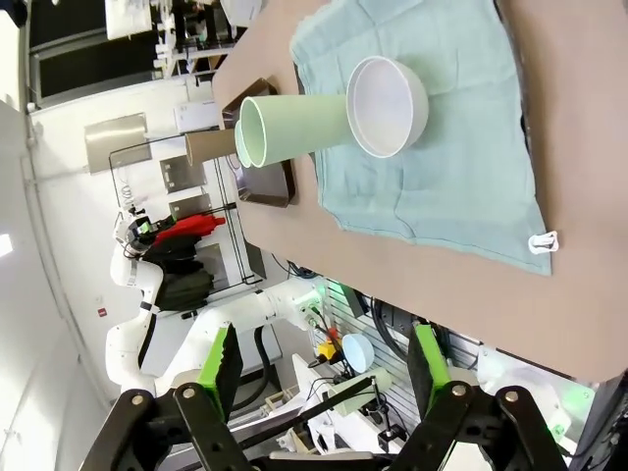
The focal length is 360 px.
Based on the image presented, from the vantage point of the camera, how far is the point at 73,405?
2.998m

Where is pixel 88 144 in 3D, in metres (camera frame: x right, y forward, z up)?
(-2.618, 3.445, 1.134)

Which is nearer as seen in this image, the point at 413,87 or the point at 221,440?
the point at 221,440

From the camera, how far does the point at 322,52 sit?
0.498m

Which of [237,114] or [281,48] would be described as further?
[237,114]

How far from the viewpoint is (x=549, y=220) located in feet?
0.932

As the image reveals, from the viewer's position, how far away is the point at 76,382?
327.5 cm

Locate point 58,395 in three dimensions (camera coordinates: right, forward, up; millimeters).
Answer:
(-2650, 2762, -1574)

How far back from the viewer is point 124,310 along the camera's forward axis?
3.954 metres

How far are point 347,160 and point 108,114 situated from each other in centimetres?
407.1

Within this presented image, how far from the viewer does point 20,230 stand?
2855mm

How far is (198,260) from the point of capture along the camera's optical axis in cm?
439.6

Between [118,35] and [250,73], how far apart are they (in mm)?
2575

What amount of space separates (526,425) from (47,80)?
15.696 ft

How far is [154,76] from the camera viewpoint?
11.866 ft

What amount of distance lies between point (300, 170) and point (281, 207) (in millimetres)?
110

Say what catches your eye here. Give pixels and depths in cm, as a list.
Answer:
- small white tag (542, 241): 28.4 cm

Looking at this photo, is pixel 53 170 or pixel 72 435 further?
pixel 53 170
